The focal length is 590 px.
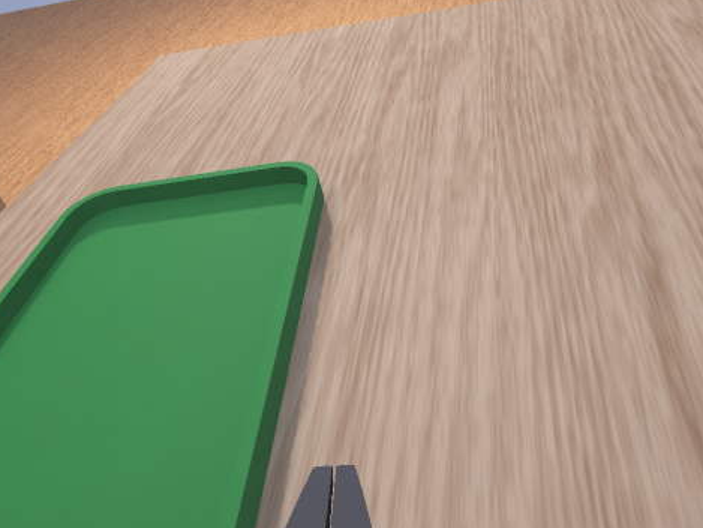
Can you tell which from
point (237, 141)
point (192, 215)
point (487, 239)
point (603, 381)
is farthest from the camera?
point (237, 141)

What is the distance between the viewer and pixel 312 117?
0.44 metres

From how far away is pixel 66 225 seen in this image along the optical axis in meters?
0.37

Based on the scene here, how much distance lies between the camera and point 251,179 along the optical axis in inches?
14.67

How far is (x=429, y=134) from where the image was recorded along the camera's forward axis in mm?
386

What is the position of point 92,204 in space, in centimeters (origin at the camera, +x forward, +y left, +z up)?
(38.9, 16.8, 3.9)

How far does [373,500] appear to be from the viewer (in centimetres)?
20.3

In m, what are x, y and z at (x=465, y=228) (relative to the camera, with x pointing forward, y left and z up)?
(0.303, -0.059, 0.018)

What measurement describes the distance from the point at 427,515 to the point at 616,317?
0.11 meters

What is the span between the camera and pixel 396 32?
546 mm

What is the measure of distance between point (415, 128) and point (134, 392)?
242 millimetres

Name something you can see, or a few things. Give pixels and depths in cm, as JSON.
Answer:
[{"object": "tray", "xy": [113, 402], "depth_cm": 26.2}]

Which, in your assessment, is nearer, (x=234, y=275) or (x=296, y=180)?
(x=234, y=275)

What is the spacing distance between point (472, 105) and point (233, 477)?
0.971 ft

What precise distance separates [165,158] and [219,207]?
0.11 m

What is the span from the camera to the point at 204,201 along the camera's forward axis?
377 millimetres

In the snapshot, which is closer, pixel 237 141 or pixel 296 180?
pixel 296 180

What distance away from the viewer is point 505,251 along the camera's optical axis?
11.14 inches
